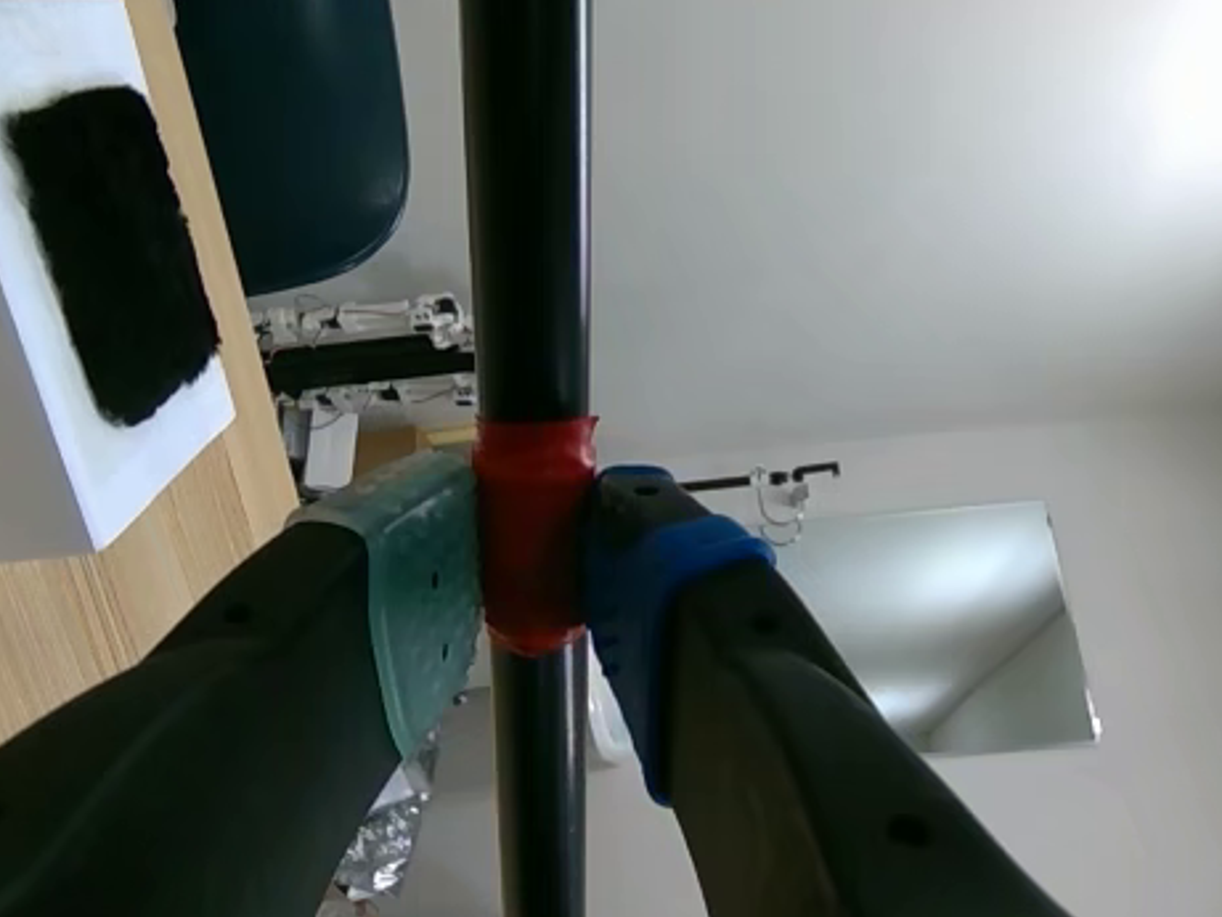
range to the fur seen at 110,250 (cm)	30
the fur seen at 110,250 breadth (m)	0.04
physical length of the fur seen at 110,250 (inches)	4
